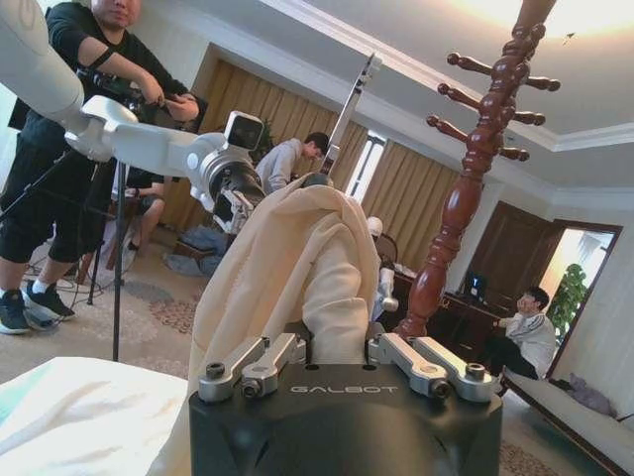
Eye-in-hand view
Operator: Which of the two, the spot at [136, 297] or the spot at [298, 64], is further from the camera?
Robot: The spot at [298, 64]
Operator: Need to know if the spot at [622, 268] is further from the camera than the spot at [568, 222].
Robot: No
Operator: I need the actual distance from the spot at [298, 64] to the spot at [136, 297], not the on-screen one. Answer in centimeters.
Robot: Approximately 287cm
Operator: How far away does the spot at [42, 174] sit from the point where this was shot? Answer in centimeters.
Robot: Approximately 157cm
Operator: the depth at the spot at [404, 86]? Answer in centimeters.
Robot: Approximately 360cm
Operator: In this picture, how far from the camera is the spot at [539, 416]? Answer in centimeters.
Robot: Approximately 371cm
